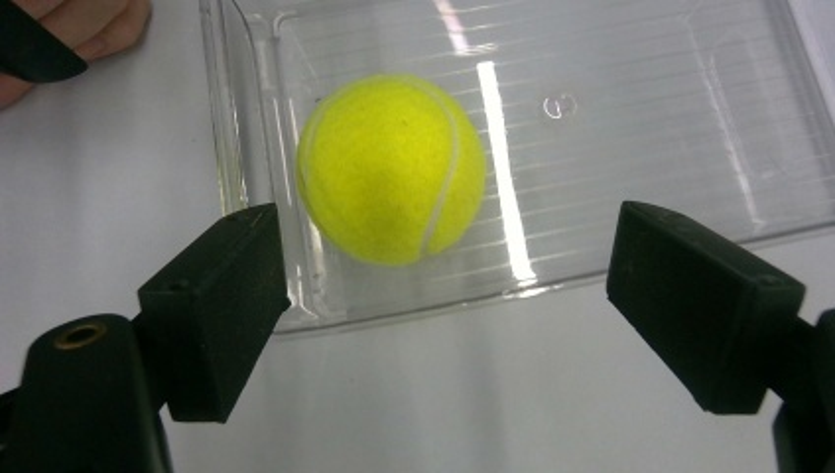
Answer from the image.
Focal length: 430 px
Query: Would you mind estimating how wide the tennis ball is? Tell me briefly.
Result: Just about 2.4 inches.
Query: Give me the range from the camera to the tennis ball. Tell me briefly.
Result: About 5.1 inches from the camera.
